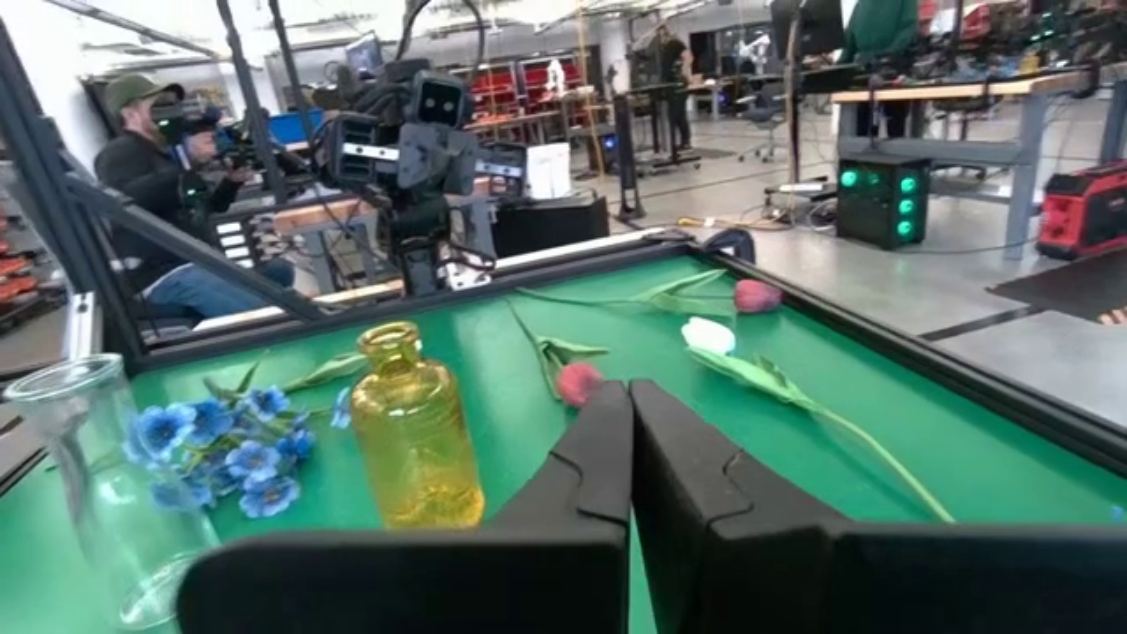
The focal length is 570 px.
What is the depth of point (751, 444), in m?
0.37
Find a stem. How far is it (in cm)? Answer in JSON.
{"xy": [847, 425], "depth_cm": 36.9}
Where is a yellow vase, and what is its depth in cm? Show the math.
Pixel: (409, 423)
Edges: (360, 442), (461, 417)
Span in the image = √((461 - 360)² + (442 - 417)²) = 104 px
Real span ≈ 4.6 cm
Depth = focal length × real span / span in the image = 570 × 4.6 / 104 = 25.2 cm
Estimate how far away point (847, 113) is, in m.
3.59
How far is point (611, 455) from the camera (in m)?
0.07
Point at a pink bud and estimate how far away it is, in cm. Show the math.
Pixel: (758, 298)
Edges: (735, 296), (780, 296)
Span in the image = 780 - 735 = 45 px
Real span ≈ 4.6 cm
Depth = focal length × real span / span in the image = 570 × 4.6 / 45 = 58.3 cm
